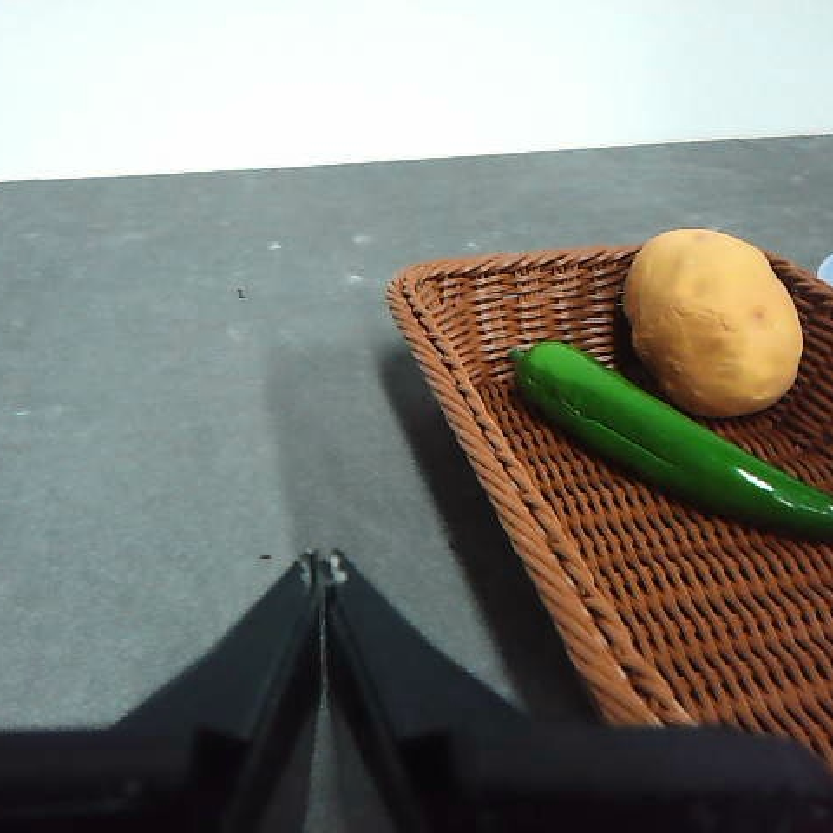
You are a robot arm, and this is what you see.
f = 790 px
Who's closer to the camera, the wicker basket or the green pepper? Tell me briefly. Pretty sure it's the wicker basket.
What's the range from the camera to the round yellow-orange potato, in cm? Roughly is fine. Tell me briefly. 33 centimeters or so.
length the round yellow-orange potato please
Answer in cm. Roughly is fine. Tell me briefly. 9 centimeters, roughly.
